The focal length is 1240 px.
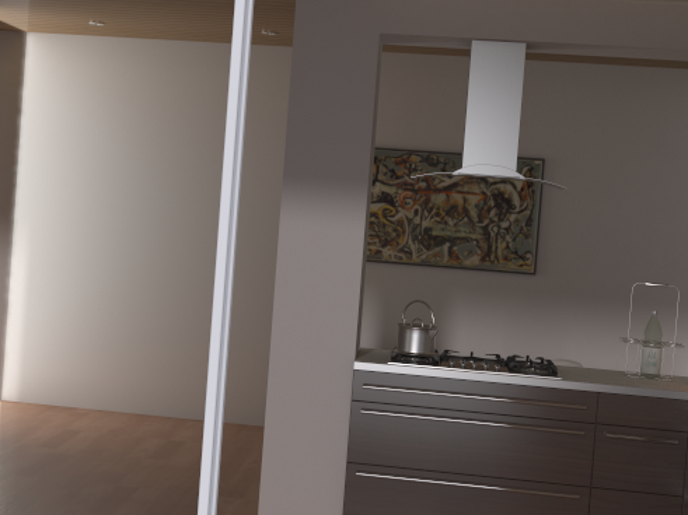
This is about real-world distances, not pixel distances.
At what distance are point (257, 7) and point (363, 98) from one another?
1.51 metres

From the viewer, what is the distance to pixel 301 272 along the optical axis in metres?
5.83

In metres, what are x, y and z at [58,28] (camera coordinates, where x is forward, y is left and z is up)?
(8.54, 2.00, 1.60)

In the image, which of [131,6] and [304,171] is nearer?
[304,171]

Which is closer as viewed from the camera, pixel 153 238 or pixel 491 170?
pixel 491 170

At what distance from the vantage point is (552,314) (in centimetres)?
869

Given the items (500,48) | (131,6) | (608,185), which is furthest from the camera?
(608,185)

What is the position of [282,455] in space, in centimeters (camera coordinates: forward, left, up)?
(588, 29, -93)

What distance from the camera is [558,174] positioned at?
8.65 metres

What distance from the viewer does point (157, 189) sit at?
884 centimetres

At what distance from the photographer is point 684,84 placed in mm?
8566

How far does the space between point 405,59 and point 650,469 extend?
3.91 m

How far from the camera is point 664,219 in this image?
8611 millimetres

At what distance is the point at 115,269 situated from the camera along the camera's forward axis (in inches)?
350

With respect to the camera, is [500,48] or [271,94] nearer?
[500,48]

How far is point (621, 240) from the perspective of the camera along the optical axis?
8632 millimetres

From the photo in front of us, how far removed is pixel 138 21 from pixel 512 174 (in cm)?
318

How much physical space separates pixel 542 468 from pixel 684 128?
3.67 metres

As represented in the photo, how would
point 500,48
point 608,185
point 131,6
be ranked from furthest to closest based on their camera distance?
point 608,185
point 131,6
point 500,48

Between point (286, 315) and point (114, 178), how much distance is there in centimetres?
341

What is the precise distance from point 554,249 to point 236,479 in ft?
9.47

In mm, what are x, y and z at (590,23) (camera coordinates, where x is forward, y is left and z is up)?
(5702, -1113, 1065)

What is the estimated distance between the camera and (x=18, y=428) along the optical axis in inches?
315
